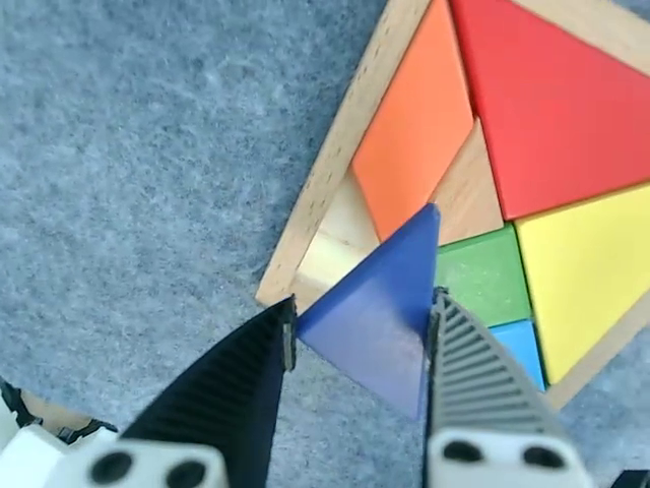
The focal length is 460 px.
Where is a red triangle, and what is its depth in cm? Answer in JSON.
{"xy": [559, 102], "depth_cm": 12.3}
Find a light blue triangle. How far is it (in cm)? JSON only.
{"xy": [523, 346], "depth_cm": 15.9}
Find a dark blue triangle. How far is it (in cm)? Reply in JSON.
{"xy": [381, 275], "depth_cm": 11.7}
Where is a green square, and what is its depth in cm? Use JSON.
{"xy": [477, 280], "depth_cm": 14.8}
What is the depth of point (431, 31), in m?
0.117
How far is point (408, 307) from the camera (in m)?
0.119
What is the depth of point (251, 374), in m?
0.099
